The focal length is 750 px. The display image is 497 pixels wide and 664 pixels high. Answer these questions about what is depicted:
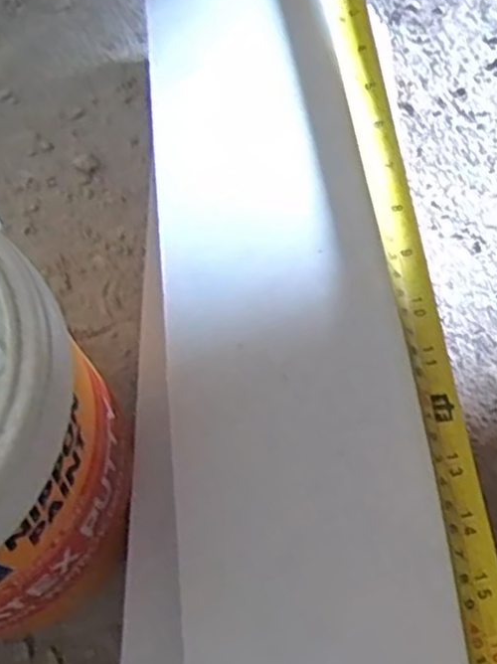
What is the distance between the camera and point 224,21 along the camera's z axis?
17.13 inches

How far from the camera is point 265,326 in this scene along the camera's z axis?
34.4 centimetres

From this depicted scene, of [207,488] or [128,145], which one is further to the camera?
[128,145]

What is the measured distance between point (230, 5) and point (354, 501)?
11.56 inches

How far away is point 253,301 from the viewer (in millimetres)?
353

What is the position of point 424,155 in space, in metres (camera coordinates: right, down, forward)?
(0.111, -0.110, 0.464)

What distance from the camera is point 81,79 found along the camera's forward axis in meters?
0.518

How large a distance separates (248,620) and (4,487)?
0.380 ft

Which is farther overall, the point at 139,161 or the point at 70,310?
the point at 139,161

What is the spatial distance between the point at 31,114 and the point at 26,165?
1.59 inches

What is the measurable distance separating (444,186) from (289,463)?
22.4 cm

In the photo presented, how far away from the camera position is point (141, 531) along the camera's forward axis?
35.2 centimetres

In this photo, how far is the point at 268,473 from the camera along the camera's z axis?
12.47 inches

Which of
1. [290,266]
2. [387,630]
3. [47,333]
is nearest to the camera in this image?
[47,333]

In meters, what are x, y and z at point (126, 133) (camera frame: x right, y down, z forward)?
(-0.077, -0.128, 0.501)

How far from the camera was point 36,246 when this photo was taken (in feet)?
1.505

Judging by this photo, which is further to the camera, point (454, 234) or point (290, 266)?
point (454, 234)

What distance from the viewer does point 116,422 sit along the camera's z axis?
0.339 metres

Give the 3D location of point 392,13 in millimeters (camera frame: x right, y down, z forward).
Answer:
(100, -219, 518)

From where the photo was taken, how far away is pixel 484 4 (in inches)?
20.25

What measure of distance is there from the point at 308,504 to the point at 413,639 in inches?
2.64

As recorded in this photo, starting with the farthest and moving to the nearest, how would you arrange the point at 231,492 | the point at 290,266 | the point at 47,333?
the point at 290,266 > the point at 231,492 > the point at 47,333

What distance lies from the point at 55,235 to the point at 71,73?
127mm
